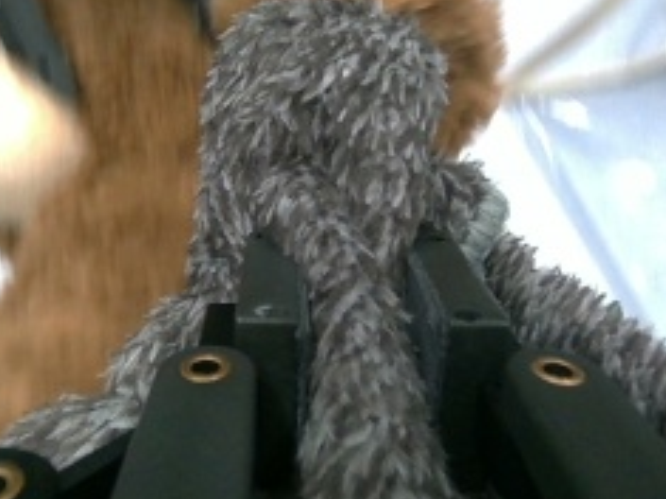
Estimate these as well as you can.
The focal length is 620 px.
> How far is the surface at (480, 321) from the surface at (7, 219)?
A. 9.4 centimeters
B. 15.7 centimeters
B
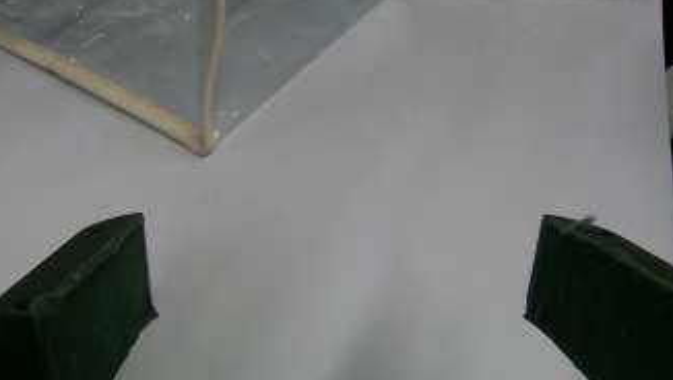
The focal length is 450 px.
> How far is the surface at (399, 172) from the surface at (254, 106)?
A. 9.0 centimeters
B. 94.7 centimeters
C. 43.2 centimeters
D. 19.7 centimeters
A
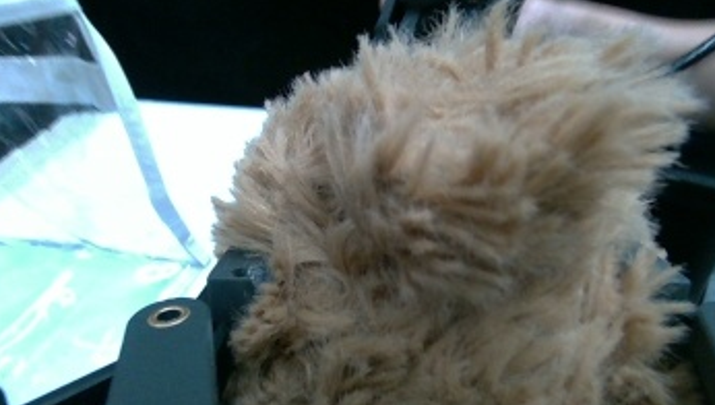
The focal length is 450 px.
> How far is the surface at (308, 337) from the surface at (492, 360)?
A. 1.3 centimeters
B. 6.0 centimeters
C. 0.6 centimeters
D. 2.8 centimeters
D
